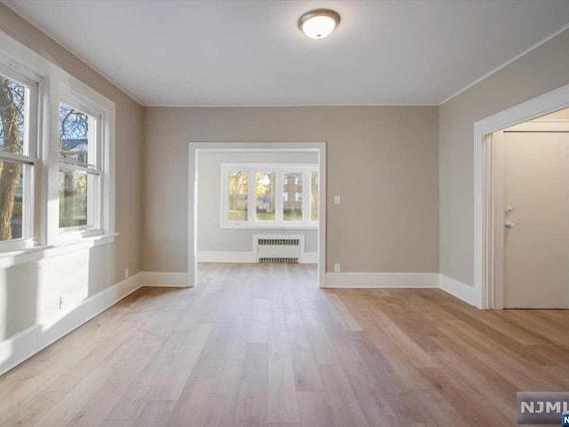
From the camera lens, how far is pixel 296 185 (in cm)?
644

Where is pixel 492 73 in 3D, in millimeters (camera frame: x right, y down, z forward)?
(2198, -1483, 3229)

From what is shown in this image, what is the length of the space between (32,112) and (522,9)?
378 cm

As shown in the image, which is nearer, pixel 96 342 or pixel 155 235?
pixel 96 342

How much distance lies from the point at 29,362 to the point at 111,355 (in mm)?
555

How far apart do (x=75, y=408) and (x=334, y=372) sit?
1.58 meters

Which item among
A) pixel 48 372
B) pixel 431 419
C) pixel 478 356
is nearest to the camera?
pixel 431 419

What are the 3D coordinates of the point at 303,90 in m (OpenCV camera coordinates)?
(0.22, -1.51, 3.64)

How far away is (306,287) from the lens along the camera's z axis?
168 inches

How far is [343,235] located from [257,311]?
5.58 ft

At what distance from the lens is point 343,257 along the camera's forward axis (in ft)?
14.0

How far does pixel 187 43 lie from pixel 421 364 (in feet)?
10.4

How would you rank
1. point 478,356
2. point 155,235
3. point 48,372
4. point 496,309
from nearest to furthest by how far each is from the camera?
point 48,372 < point 478,356 < point 496,309 < point 155,235

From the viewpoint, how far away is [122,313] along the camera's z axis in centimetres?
309

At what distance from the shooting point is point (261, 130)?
420cm

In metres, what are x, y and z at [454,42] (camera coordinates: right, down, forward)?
(1.46, -1.47, 2.61)

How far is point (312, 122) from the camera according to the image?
4.22 metres

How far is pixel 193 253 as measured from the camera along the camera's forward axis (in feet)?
13.8

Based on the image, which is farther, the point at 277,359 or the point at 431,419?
the point at 277,359

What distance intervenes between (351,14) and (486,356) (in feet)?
9.09

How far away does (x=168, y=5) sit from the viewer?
205 centimetres

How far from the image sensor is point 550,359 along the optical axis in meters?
2.31
